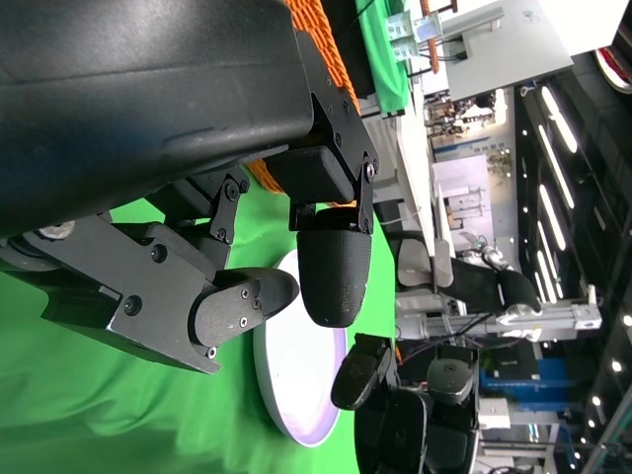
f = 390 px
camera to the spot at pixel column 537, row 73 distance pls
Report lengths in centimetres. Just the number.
113.9
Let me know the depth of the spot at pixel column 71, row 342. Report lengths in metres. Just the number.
0.192
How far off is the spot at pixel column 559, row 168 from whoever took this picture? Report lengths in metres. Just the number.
4.554
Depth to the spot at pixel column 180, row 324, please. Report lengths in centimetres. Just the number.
8.7
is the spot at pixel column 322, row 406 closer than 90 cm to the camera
Yes
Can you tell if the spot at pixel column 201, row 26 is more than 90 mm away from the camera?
No
